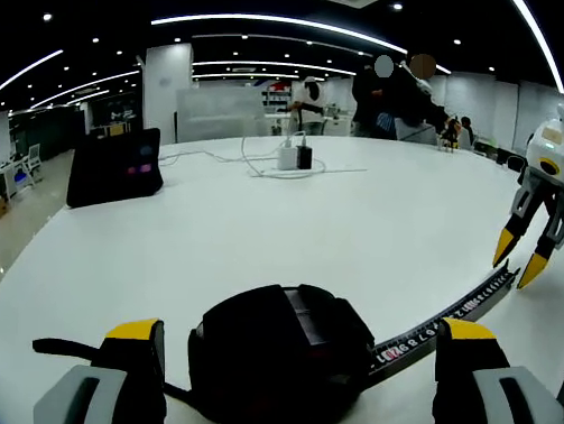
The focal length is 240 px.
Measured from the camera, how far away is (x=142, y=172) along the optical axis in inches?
16.11

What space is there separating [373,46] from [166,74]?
4.38 m

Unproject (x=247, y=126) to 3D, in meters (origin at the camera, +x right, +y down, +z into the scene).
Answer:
(-0.183, -0.432, 1.143)

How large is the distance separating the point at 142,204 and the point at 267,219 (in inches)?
9.11

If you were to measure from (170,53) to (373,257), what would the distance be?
5.12 metres

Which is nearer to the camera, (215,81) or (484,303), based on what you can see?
(484,303)

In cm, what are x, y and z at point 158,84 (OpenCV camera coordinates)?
(-245.7, -242.6, 367.6)

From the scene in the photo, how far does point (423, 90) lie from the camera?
120.6 cm

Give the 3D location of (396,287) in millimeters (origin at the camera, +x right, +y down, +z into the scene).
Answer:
(109, 74, 202)

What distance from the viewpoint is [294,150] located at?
53.5cm

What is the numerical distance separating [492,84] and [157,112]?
726.6 centimetres

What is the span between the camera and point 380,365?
12.4 centimetres

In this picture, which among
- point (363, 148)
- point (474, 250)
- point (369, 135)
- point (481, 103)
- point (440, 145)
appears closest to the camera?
point (474, 250)

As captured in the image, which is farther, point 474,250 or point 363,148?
point 363,148

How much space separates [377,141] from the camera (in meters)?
1.14

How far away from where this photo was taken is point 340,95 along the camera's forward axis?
5.26 m

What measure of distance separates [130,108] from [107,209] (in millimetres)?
5032

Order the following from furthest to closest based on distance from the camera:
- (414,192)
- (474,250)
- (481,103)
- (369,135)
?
(481,103)
(369,135)
(414,192)
(474,250)

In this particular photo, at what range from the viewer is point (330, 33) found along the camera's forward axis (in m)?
3.79

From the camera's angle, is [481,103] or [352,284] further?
[481,103]

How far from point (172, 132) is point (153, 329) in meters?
4.91

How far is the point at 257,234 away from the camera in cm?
29.1

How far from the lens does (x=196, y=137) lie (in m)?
1.06
